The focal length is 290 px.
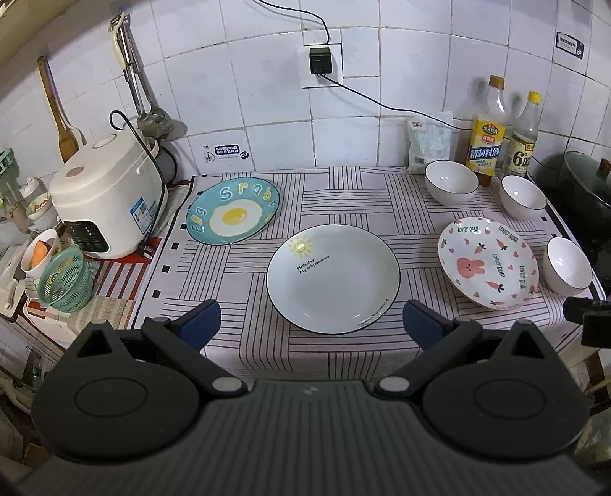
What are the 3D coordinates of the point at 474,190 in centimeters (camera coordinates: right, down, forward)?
(32.1, -8.8, 48.7)

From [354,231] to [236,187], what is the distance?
29.5cm

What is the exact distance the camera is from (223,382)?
0.199 feet

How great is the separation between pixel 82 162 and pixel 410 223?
67.0 centimetres

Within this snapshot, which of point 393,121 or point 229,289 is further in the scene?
point 393,121

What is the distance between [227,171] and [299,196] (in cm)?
21.8

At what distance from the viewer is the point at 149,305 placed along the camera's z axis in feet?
1.452

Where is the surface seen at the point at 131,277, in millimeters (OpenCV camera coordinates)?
(-362, 86, 495)

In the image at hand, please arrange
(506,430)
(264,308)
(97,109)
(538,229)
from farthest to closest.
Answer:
(97,109), (538,229), (264,308), (506,430)

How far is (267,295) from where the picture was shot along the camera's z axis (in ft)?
1.458

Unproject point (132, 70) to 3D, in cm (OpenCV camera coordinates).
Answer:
(-37.9, -35.4, 44.7)

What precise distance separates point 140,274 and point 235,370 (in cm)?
27.9

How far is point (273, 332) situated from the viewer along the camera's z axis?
40.0 centimetres

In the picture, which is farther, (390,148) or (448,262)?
(390,148)

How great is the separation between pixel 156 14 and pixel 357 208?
0.601 meters

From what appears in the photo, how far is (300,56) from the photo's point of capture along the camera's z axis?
484 mm

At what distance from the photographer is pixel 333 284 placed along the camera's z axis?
1.457 ft

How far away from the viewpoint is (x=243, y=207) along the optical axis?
1.931 feet

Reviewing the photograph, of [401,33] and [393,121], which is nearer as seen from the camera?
[401,33]

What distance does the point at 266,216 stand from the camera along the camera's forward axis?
553 mm

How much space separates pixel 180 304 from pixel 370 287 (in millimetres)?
316

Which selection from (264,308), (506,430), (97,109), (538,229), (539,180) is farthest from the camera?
(539,180)

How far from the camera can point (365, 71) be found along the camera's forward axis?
0.505 metres
